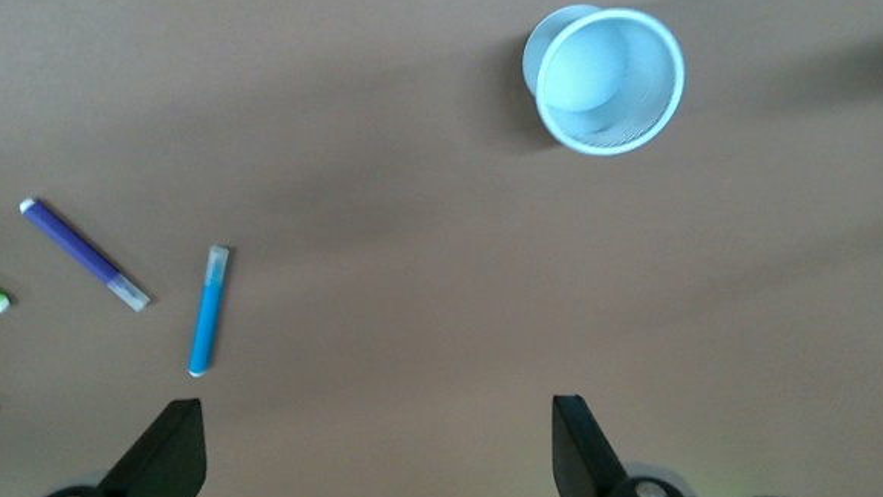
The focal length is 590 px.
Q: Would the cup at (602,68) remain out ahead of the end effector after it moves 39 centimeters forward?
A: Nope
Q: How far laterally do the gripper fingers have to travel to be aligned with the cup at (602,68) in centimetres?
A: 15.2 centimeters right
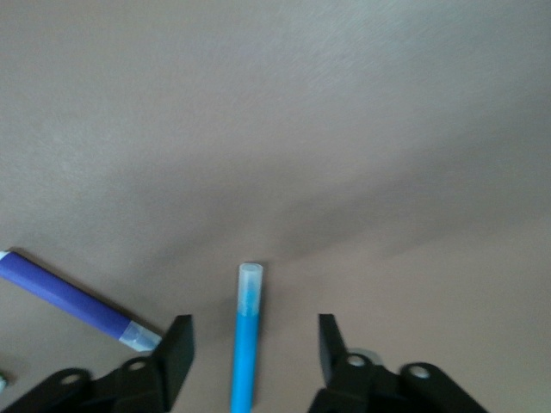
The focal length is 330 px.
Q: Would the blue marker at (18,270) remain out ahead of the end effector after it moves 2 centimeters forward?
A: Yep
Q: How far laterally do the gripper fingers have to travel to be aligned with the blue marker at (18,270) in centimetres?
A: 15.9 centimeters left
